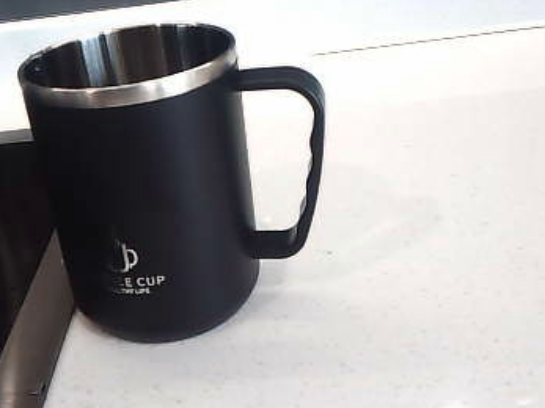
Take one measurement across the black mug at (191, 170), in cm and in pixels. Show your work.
Actual size ≈ 12.6 cm
Edge pixels: (155, 25), (228, 316)
Apparent size = √((228 − 155)² + (316 − 25)²) = 300 px
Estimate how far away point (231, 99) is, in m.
0.26
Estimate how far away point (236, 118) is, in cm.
26.9
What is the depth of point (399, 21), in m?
0.59
